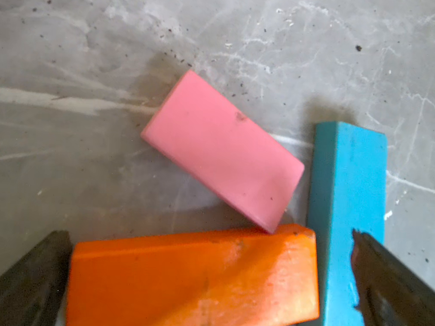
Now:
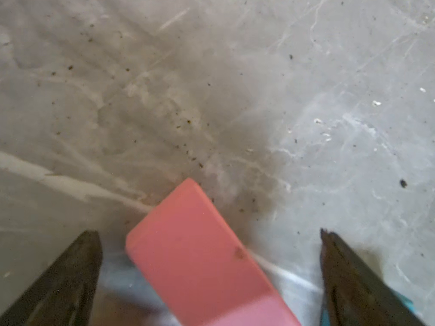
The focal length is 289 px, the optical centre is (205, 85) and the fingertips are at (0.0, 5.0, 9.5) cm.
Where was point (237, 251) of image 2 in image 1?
[238, 115]
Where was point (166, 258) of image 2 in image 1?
[181, 129]
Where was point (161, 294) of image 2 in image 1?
[184, 162]
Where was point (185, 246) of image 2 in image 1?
[194, 115]
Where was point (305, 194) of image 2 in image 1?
[283, 72]
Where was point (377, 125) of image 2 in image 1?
[328, 5]
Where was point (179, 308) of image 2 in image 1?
[201, 169]
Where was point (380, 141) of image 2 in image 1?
[333, 17]
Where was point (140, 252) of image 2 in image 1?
[157, 133]
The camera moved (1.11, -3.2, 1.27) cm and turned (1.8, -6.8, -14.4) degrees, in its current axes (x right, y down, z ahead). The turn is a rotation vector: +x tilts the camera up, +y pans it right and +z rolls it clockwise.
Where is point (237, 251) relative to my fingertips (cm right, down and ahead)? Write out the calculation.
Match in image 1: (238, 115)
Lens distortion: small
Corrected for the turn = (238, 115) rotated by (-1.8, 6.8, 14.4) degrees = (263, 137)
Disparity in y = 137 - 251 = -114 px
Pixels from centre = 137 - 85 = 52 px
Depth = (focal length × move down - pixels from centre × move ahead) / disparity = (289 × (-3.2) - 52 × 1.27) / (-114) = (-924.8 - 66.04) / (-114) = -990.84 / (-114) = 8.7 cm
Right of the camera ≈ 1.0 cm
Down from the camera ≈ 4.7 cm
Offset = (right, down, depth) - fingertips = (1.0, 4.7, 8.7) - (0.0, 5.0, 9.5) = (1.0, -0.3, -0.8) cm
Is that point where the fingertips would close? yes
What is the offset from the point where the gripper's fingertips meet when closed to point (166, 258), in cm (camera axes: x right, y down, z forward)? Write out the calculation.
Match in image 1: (181, 129)
Lens distortion: small
Corrected for the turn = (181, 129) rotated by (-1.8, 6.8, 14.4) degrees = (204, 135)
Disparity in y = 135 - 258 = -123 px
Pixels from centre = 135 - 85 = 50 px
Depth = (focal length × move down - pixels from centre × move ahead) / disparity = (289 × (-3.2) - 50 × 1.27) / (-123) = (-924.8 - 63.5) / (-123) = -988.3 / (-123) = 8.0 cm
Right of the camera ≈ -1.1 cm
Down from the camera ≈ 4.5 cm
Offset = (right, down, depth) - fingertips = (-1.1, 4.5, 8.0) - (0.0, 5.0, 9.5) = (-1.1, -0.5, -1.5) cm
Is that point where the fingertips would close? maybe
